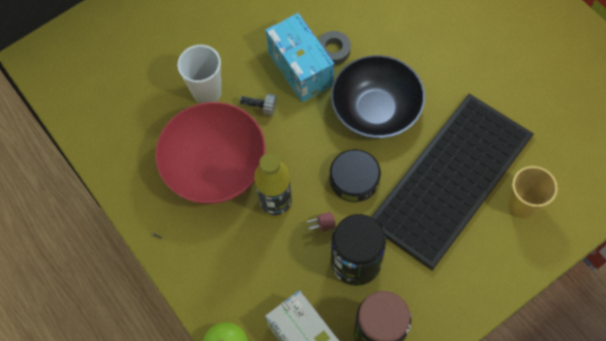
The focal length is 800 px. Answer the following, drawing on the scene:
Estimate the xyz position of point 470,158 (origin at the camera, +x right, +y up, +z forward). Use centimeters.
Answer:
(28.1, 2.0, 134.8)

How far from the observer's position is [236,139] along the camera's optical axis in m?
1.38

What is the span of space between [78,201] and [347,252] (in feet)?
4.07

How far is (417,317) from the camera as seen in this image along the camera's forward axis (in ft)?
4.14

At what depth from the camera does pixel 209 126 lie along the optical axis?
138.2 centimetres

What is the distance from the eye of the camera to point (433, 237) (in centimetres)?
129.4

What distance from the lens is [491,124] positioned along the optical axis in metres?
1.38

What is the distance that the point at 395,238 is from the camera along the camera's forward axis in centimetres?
129.8

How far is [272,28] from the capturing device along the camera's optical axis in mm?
1389

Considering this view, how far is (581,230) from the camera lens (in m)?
1.31

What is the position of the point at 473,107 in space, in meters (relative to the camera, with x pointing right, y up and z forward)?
(0.294, 0.109, 1.386)

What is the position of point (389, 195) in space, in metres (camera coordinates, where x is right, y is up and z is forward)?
(0.143, -0.041, 1.329)

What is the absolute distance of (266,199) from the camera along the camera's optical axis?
1.25 metres

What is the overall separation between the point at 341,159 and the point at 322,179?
0.169 feet

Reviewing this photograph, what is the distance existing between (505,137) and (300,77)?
1.185 feet
